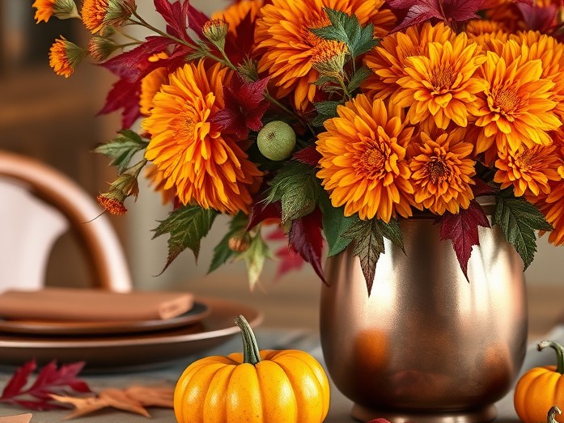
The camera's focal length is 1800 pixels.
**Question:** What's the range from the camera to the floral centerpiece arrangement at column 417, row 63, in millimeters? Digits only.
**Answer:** 1159

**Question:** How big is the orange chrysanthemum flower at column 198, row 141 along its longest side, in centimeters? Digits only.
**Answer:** 10.1

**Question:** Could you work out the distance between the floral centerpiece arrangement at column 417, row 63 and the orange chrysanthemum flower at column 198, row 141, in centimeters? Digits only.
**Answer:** 16.2

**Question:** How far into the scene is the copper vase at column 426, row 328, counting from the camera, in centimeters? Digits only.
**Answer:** 123.7

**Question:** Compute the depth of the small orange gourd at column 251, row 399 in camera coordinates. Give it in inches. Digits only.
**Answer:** 46.5

